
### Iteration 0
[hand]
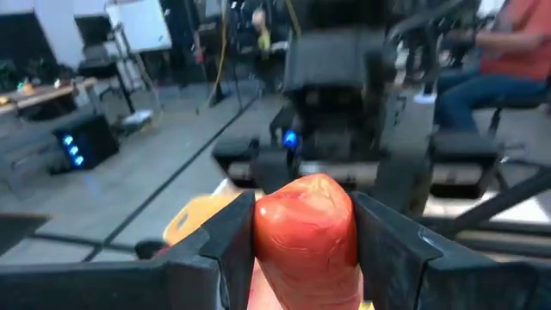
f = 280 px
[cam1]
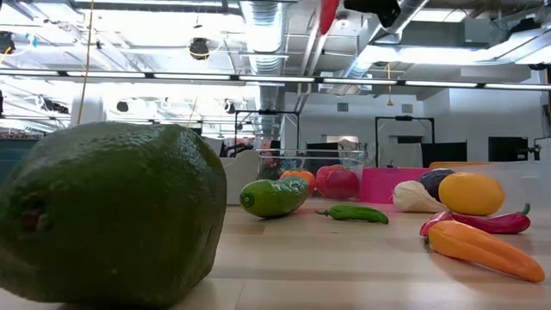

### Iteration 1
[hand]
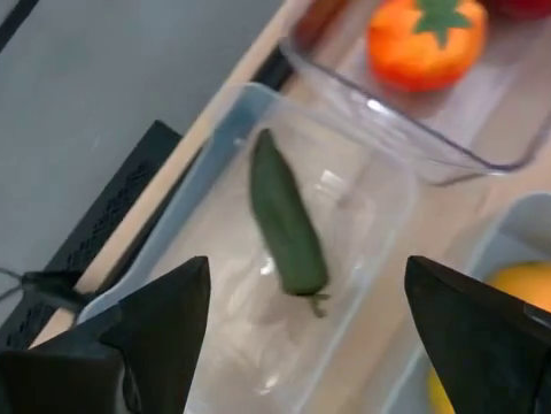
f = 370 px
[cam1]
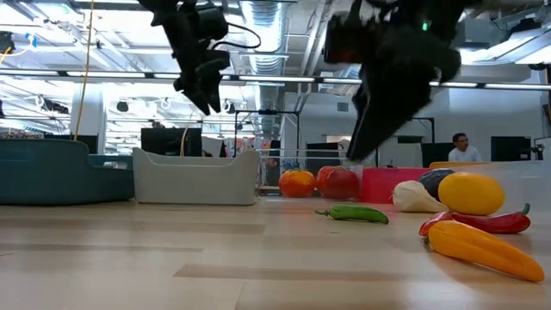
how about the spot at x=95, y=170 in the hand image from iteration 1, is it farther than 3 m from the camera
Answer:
no
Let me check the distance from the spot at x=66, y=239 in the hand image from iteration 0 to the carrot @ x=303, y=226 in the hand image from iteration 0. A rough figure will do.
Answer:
roughly 2.6 m
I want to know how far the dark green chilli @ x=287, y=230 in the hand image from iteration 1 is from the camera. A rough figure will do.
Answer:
roughly 0.3 m
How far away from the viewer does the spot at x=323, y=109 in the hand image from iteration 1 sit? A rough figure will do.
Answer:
roughly 0.3 m
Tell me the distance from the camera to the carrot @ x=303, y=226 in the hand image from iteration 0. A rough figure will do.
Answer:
roughly 0.1 m
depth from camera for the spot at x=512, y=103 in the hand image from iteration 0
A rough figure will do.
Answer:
roughly 1.5 m
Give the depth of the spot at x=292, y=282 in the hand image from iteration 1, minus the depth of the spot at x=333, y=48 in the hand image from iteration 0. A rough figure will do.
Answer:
0.1 m
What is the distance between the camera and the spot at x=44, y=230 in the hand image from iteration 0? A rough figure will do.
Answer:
roughly 2.2 m
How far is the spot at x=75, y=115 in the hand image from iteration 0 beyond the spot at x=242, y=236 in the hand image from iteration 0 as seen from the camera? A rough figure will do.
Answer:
roughly 3.3 m
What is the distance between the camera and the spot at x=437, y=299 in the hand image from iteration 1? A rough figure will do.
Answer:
roughly 0.1 m
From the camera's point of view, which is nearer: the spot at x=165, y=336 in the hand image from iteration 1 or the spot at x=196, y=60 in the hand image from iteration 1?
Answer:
the spot at x=165, y=336 in the hand image from iteration 1
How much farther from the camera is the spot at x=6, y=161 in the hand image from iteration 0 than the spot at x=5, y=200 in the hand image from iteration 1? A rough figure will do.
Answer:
1.6 m
